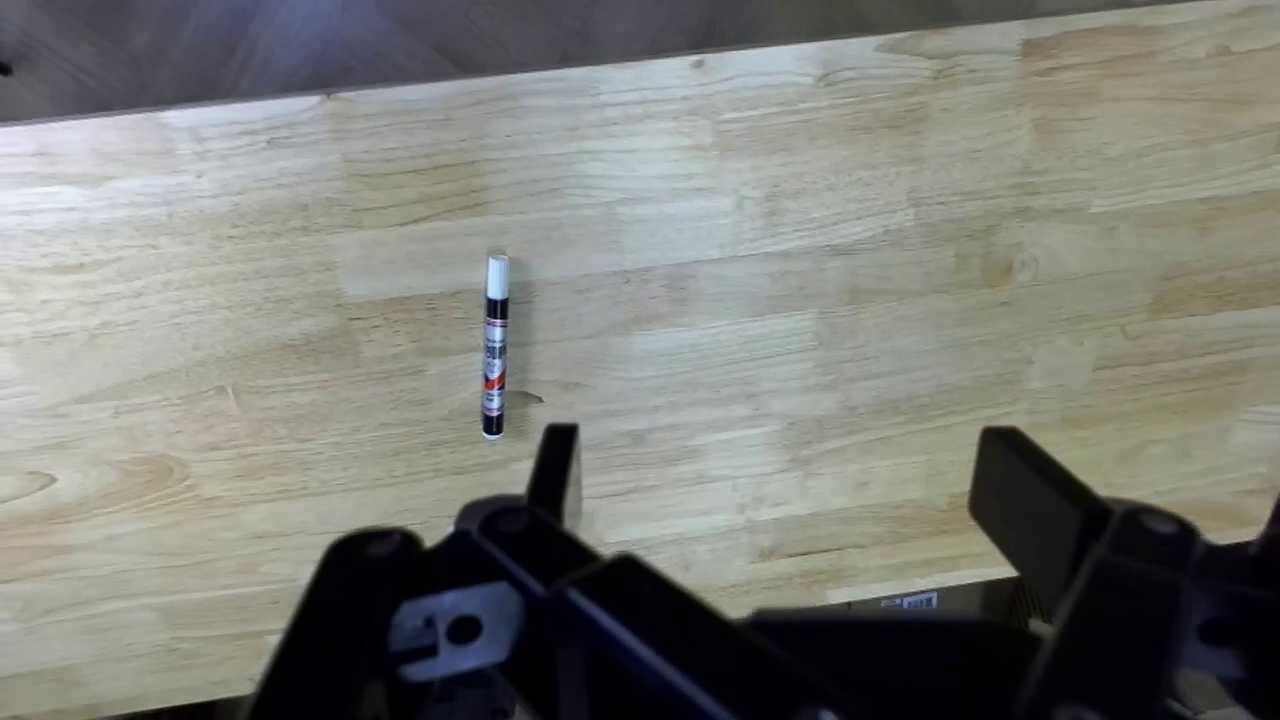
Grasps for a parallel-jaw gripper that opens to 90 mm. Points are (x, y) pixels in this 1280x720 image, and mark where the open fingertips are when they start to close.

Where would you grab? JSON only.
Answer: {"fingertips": [[471, 346], [520, 349]]}

